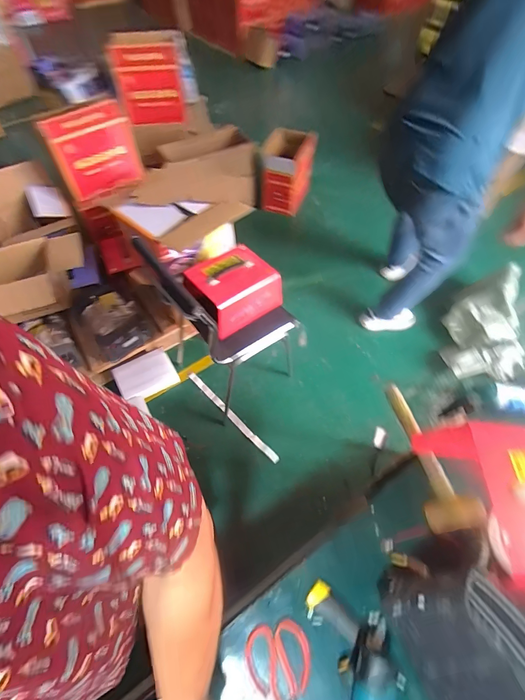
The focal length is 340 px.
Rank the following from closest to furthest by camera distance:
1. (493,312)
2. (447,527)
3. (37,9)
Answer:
(447,527) < (493,312) < (37,9)

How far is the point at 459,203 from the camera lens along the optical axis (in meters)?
1.152

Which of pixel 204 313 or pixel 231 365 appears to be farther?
pixel 231 365

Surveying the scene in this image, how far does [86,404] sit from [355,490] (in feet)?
4.314

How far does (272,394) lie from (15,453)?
158.4 cm

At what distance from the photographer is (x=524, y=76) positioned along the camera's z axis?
1026mm

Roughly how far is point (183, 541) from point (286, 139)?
2.523m

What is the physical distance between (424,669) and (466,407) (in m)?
0.504

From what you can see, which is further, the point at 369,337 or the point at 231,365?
the point at 369,337

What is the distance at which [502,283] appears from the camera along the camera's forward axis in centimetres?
162.4

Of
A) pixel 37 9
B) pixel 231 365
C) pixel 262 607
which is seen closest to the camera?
pixel 262 607

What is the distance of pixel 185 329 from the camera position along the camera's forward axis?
5.682 feet

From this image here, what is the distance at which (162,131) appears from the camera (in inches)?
86.70

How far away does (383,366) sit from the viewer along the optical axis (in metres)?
1.750

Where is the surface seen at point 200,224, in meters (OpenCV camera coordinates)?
(-0.231, -0.456, 1.244)

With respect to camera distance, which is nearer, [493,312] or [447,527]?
[447,527]

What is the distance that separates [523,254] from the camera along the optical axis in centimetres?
210.7

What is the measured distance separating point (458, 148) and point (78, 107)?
1360 millimetres

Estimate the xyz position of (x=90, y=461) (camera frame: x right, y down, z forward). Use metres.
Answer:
(-0.086, 0.056, 0.164)

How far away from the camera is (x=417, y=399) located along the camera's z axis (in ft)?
5.539

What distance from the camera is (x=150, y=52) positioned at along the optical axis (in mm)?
1681

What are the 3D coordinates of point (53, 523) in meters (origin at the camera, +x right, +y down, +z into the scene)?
(-0.092, 0.076, 0.141)

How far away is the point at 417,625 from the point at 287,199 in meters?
2.311
